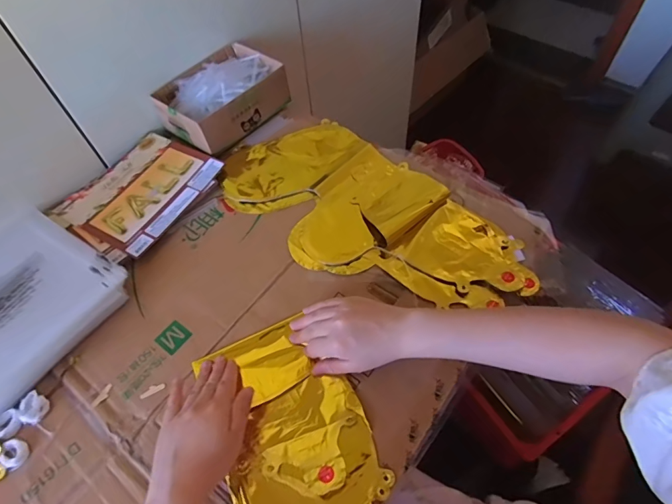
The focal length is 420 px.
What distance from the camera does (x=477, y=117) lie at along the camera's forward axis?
1.95 m

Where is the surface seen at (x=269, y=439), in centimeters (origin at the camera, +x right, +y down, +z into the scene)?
(-6.8, 19.3, 43.0)

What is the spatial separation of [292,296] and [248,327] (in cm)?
6.5

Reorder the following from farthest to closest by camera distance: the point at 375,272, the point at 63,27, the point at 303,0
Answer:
1. the point at 303,0
2. the point at 63,27
3. the point at 375,272

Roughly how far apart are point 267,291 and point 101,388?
214 mm

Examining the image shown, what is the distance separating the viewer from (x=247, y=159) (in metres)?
0.66

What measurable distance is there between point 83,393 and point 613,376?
539mm

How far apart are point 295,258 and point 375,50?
3.758 ft

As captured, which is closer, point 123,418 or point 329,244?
point 123,418

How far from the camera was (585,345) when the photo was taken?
1.227 ft

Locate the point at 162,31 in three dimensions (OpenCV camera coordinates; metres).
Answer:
(-0.288, -0.366, 0.693)

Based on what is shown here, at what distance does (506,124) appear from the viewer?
76.57 inches

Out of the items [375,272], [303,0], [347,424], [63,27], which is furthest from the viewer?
[303,0]

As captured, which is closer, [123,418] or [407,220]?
[123,418]

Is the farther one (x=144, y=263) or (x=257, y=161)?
(x=257, y=161)

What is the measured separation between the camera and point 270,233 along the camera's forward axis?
22.65 inches

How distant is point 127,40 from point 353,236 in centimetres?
48.7

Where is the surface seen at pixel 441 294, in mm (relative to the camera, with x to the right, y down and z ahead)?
(129, 52, 511)

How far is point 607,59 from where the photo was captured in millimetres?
1962

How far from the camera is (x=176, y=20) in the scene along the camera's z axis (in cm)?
69.8

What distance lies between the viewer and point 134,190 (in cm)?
62.1

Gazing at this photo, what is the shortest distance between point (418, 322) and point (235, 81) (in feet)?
1.59

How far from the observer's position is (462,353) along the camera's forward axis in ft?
1.37
